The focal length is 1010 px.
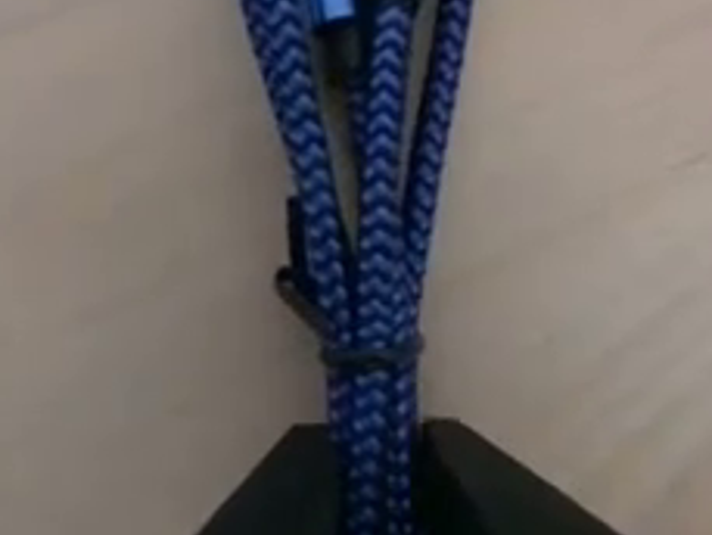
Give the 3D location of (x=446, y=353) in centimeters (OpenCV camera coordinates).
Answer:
(0.9, 0.9, 10.7)

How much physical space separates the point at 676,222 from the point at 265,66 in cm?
4.7

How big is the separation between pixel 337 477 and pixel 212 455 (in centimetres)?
1.7

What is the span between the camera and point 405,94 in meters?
0.10

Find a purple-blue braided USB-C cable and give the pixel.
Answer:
(368, 97)

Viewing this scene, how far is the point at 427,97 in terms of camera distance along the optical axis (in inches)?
4.17

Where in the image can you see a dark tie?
[309, 303]

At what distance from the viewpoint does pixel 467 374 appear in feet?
0.35

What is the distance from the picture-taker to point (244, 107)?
107 millimetres

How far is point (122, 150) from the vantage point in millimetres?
105

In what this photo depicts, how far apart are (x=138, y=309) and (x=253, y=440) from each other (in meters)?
0.02

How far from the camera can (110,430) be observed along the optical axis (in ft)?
0.33

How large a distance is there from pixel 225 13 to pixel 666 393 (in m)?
0.06

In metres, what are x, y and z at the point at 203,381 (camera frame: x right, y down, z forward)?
(-0.016, 0.012, 0.103)

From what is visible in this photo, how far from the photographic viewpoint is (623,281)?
4.32 inches

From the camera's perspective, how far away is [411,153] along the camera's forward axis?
0.11m
